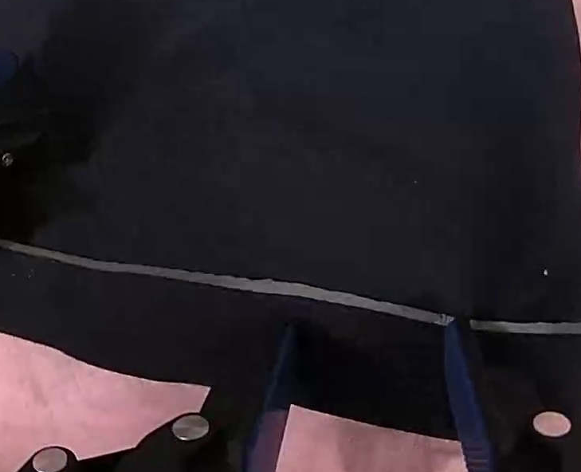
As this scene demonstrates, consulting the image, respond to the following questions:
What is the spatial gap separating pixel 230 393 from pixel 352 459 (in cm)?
6.6

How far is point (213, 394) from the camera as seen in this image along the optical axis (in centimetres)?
9.1

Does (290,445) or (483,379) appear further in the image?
(290,445)

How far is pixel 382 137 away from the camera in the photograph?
0.465ft

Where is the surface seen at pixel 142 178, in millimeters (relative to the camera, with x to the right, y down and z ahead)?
(-53, -19, 167)

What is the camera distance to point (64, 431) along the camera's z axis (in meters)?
0.172

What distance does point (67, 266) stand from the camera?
0.555 feet

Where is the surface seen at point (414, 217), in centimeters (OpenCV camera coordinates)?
(3.4, -0.5, 13.3)

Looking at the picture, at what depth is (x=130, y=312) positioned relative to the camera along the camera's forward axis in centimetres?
15.9

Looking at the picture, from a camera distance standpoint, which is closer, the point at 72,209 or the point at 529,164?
the point at 529,164

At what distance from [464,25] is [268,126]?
7.2 centimetres

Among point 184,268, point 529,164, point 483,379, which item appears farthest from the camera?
point 184,268

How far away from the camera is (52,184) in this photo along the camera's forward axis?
18.0 cm

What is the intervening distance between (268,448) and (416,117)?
10.2cm

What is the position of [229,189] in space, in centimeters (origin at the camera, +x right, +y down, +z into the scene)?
(-1.9, -1.5, 15.4)

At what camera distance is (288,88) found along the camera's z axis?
15.7 cm

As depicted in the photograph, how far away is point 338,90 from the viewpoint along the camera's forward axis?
15.1 cm

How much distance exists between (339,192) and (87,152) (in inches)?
4.10

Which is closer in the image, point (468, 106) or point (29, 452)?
point (468, 106)

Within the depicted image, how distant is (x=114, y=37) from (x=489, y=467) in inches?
8.17

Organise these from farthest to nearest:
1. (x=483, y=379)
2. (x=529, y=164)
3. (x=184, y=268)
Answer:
(x=184, y=268)
(x=529, y=164)
(x=483, y=379)

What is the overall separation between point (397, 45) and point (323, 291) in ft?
0.269

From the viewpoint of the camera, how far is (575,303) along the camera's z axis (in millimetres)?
116
